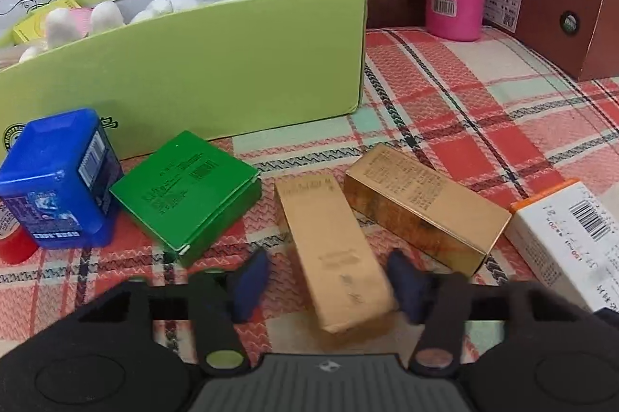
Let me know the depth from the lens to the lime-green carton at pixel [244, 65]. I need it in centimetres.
18.9 cm
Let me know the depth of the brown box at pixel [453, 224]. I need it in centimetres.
15.3 cm
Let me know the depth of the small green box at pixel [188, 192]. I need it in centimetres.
16.6 cm
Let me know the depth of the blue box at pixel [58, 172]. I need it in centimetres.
12.4 cm
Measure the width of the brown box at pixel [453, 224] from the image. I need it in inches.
1.5 in
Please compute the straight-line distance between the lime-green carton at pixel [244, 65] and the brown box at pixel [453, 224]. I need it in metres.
0.138 m
